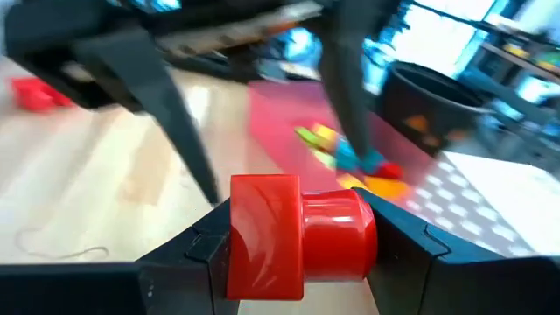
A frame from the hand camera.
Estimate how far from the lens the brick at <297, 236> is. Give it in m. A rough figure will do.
approx. 0.07m
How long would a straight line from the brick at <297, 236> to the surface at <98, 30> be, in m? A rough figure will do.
approx. 0.11m
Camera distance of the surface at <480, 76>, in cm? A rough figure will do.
approx. 310cm
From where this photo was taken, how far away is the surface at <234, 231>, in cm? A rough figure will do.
approx. 8cm
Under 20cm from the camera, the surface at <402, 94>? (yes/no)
no
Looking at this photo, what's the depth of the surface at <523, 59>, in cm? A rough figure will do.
approx. 282cm
